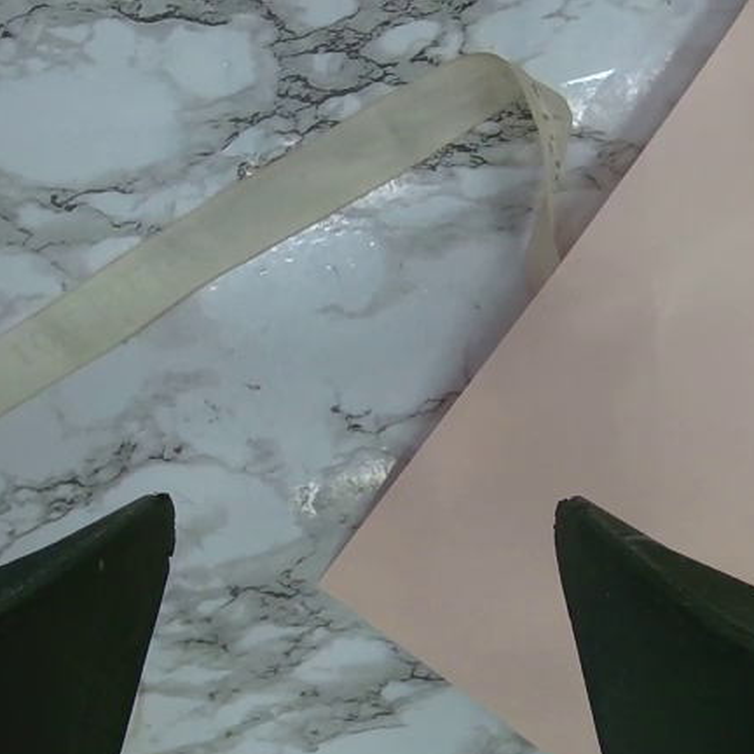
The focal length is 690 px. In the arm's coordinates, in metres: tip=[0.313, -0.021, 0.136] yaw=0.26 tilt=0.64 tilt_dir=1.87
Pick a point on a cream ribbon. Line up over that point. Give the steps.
Cream ribbon: at (395, 133)
Spot straight below the gripper: (383, 402)
Offset right in the image ≈ 0.005 m
Offset up in the image ≈ 0.097 m
Image right, in the arm's axes = (cos(yaw), sin(yaw)) = (cos(0.26), sin(0.26)) = (0.966, 0.257)
Image up, in the arm's axes = (-sin(yaw), cos(yaw)) = (-0.257, 0.966)
Move = offset right × image right + offset up × image up = 0.005 × (0.966, 0.257) + 0.097 × (-0.257, 0.966) = (-0.020, 0.095) m
Target = tip + move = (0.313, -0.021) + (-0.020, 0.095) = (0.293, 0.074) m
Distance to move = √((-0.020)² + 0.095²) = 0.097 m
Lined up before moving (within 0.02 m)? 0.097 ≥ 0.02, so no
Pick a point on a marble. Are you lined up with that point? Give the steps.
Marble: at (14, 138)
Spot straight below the gripper: (383, 402)
Offset right in the image ≈ -0.131 m
Offset up in the image ≈ 0.097 m
Image right, in the arm's axes = (cos(yaw), sin(yaw)) = (cos(0.26), sin(0.26)) = (0.966, 0.257)
Image up, in the arm's axes = (-sin(yaw), cos(yaw)) = (-0.257, 0.966)
Move = offset right × image right + offset up × image up = -0.131 × (0.966, 0.257) + 0.097 × (-0.257, 0.966) = (-0.151, 0.060) m
Target = tip + move = (0.313, -0.021) + (-0.151, 0.060) = (0.162, 0.039) m
Distance to move = √((-0.151)² + 0.060²) = 0.162 m
Lined up (within 0.02 m)? 0.162 ≥ 0.02, so no
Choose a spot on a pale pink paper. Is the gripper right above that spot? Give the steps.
Pale pink paper: at (721, 374)
Spot straight below the gripper: (383, 402)
Offset right in the image ≈ 0.128 m
Offset up in the image ≈ 0.011 m
Image right, in the arm's axes = (cos(yaw), sin(yaw)) = (cos(0.26), sin(0.26)) = (0.966, 0.257)
Image up, in the arm's axes = (-sin(yaw), cos(yaw)) = (-0.257, 0.966)
Move = offset right × image right + offset up × image up = 0.128 × (0.966, 0.257) + 0.011 × (-0.257, 0.966) = (0.121, 0.044) m
Target = tip + move = (0.313, -0.021) + (0.121, 0.044) = (0.434, 0.023) m
Distance to move = √(0.121² + 0.044²) = 0.129 m
Lined up (within 0.02 m)? 0.129 ≥ 0.02, so no
